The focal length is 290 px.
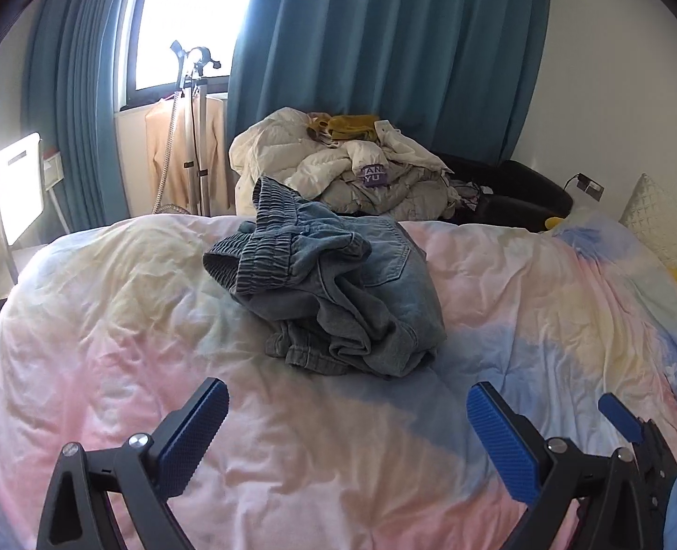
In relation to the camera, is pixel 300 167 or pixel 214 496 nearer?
pixel 214 496

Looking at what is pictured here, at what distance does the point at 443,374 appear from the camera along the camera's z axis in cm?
33.3

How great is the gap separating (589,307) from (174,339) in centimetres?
84.7

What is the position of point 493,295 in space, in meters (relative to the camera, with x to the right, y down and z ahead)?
(0.287, 0.033, 0.477)

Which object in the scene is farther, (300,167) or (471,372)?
(300,167)

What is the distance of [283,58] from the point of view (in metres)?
1.024

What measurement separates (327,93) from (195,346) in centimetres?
133.0

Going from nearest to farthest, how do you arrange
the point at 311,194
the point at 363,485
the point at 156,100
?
the point at 363,485, the point at 311,194, the point at 156,100

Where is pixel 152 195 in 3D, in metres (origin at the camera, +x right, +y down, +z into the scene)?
(-0.981, -0.441, 1.250)

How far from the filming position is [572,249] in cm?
71.9

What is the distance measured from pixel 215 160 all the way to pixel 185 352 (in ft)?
3.806

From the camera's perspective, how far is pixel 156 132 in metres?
1.043

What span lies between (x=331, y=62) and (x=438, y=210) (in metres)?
0.871

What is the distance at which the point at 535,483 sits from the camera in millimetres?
48

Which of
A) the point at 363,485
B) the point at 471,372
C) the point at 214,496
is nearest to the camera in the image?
the point at 214,496

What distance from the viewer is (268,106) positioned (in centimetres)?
115.4

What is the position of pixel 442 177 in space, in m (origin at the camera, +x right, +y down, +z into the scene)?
(0.434, -0.418, 1.113)

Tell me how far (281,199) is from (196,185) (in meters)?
1.101

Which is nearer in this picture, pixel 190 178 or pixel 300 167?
pixel 300 167

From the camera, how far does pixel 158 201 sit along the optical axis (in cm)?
121.5

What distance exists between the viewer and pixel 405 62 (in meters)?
1.139

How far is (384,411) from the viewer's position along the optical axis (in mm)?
284

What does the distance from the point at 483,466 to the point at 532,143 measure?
1.942 metres
